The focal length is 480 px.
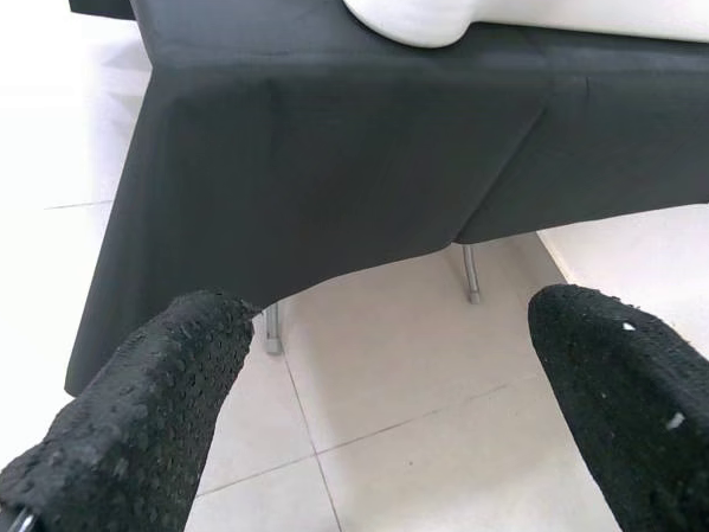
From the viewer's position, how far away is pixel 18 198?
0.89m

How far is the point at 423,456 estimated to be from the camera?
2.909 ft

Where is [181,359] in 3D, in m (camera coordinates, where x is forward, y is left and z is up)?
(0.071, 0.025, -0.014)

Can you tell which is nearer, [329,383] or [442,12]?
[442,12]

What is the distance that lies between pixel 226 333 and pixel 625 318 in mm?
68

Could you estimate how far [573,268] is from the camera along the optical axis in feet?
3.73

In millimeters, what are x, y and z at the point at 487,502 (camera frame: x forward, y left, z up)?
(877, -242, -433)

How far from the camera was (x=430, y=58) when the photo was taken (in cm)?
24.9

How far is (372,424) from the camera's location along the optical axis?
88.8 cm

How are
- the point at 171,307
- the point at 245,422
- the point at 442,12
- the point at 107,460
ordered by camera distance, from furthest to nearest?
the point at 245,422
the point at 442,12
the point at 171,307
the point at 107,460

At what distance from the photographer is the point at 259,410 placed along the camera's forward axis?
2.737ft

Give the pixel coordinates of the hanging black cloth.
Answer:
(324, 173)

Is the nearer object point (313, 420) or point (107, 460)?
point (107, 460)

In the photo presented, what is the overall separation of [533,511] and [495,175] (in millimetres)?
786

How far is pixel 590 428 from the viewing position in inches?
3.19

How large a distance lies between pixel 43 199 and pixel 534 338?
1.03 metres

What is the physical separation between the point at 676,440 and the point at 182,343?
6.9cm

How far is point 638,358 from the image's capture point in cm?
6.9
